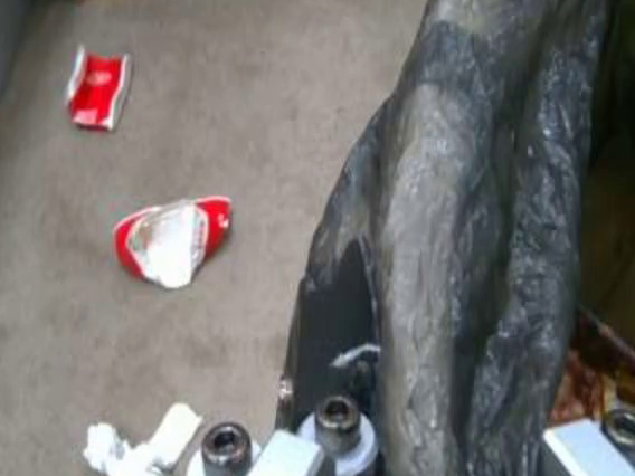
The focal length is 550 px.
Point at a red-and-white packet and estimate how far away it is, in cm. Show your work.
Location: (98, 81)
Opposite edges: (67, 83), (125, 95)
Apparent span = √((125 − 67)² + (95 − 83)²) = 59 px
Actual span ≈ 10.3 cm
Depth = focal length × actual span / apparent span = 550 × 10.3 / 59 = 96.0 cm
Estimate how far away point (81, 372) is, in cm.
64.4
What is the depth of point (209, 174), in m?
0.833
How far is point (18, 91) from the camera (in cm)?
99.4
